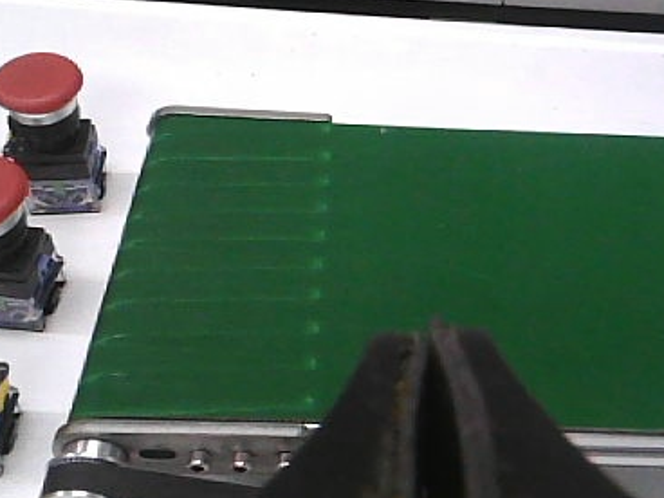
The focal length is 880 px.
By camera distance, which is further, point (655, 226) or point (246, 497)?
point (655, 226)

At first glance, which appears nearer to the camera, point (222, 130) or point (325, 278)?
point (325, 278)

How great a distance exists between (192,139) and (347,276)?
9.8cm

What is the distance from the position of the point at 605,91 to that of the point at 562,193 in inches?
7.02

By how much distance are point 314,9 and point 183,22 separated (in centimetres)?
8.2

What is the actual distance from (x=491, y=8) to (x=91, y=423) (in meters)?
0.38

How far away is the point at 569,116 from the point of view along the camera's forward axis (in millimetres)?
499

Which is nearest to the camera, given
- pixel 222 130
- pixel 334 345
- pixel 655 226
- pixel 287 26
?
pixel 334 345

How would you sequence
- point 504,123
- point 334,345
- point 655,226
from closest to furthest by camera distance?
point 334,345 → point 655,226 → point 504,123

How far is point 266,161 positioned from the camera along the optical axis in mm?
377

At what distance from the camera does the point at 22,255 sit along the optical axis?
0.38 metres

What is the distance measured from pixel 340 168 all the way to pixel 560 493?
30.6 cm

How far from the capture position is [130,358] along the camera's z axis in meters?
0.32

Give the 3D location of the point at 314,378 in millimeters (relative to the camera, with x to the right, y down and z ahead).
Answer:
(-6, 44, 310)

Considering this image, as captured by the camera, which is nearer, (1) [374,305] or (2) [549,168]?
(1) [374,305]

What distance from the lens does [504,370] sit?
0.10 meters

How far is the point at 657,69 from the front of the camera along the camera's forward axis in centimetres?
52.8

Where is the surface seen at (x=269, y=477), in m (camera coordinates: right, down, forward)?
(-0.020, 0.075, 0.305)

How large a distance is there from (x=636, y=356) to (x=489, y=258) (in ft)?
0.22

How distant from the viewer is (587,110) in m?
0.50

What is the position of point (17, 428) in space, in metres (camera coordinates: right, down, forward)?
(-0.124, 0.070, 0.375)

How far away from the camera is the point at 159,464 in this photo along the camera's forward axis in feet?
1.00

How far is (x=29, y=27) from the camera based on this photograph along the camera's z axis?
1.783 ft
